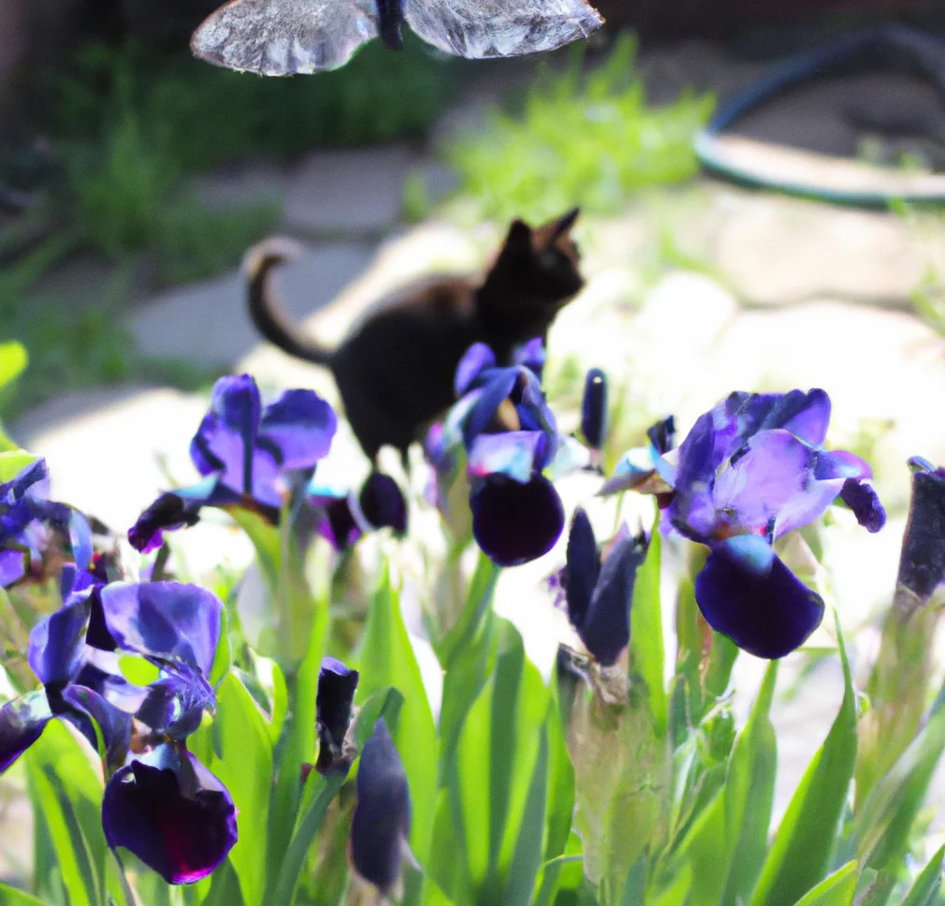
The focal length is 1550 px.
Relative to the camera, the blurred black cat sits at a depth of 1.84 m.
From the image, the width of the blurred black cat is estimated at 0.15 m.
